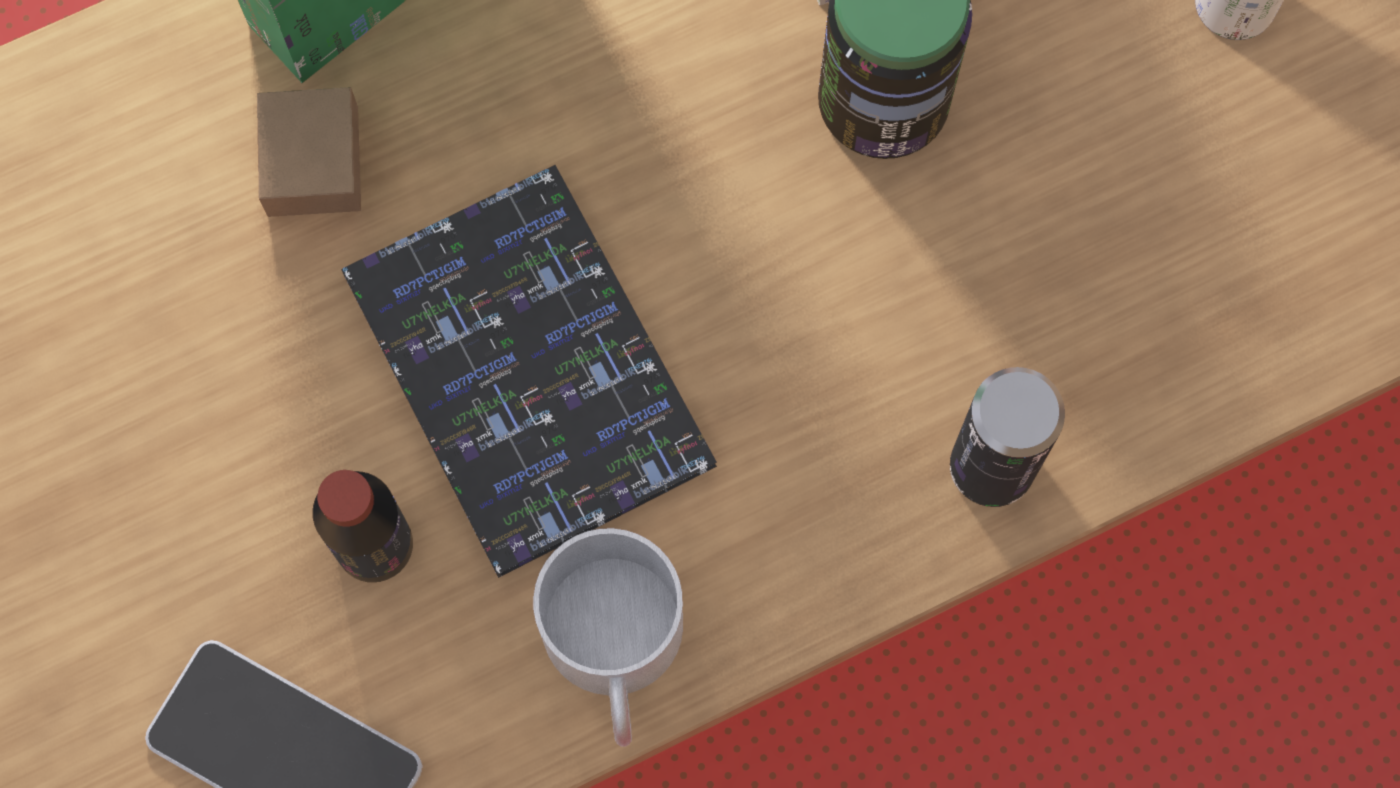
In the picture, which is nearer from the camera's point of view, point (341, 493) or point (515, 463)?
point (341, 493)

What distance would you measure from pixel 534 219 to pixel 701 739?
0.679 m

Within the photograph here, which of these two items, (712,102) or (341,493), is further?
(712,102)

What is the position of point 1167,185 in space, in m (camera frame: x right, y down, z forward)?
(0.300, -0.134, 1.547)

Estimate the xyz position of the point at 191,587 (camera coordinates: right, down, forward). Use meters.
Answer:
(-0.311, 0.118, 1.476)

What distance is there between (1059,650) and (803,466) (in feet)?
2.164

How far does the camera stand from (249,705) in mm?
1448

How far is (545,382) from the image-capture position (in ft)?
4.917

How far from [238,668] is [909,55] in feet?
1.779

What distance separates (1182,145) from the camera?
1554mm

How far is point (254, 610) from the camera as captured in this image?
57.94 inches

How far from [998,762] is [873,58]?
837mm

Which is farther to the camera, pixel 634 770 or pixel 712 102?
pixel 634 770

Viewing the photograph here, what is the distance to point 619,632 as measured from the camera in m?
1.464

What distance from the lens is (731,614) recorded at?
147.1cm

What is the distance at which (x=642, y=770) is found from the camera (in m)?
2.054

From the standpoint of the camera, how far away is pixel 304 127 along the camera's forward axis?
4.988 ft
